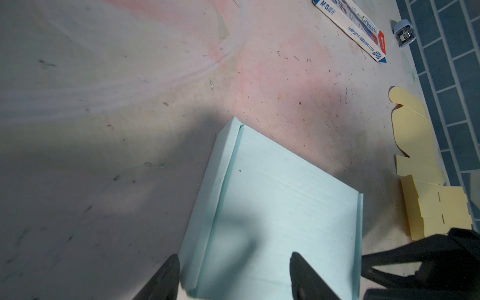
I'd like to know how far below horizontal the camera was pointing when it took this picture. 58°
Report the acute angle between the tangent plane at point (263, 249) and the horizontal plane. 2°
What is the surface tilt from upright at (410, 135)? 87°
